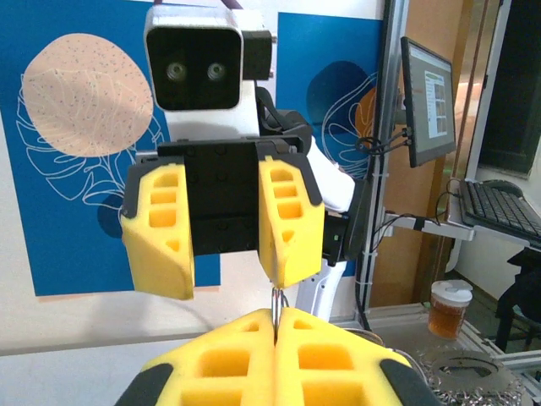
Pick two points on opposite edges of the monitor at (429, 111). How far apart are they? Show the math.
Real span ≈ 22.3 cm
Edges: (426, 48), (432, 159)
Span in pixels = √((432 − 426)² + (159 − 48)²) = 111 px
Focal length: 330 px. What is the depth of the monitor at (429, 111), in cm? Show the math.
Distance = focal length × real span ÷ span in pixels = 330 × 22.3 ÷ 111 = 66.3 cm
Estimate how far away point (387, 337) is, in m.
0.839
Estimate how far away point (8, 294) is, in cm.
73.9
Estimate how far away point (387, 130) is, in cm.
75.9
